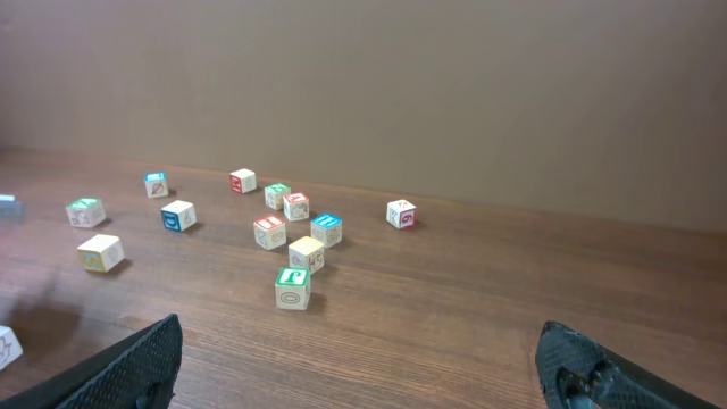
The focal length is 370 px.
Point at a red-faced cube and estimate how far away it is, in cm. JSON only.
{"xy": [400, 209], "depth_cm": 51.7}
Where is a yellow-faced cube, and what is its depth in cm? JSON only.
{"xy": [307, 249], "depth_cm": 41.5}
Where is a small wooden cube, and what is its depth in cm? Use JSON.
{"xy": [102, 250], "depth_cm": 40.2}
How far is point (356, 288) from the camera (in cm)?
40.0
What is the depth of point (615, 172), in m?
0.541
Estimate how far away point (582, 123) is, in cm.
52.5
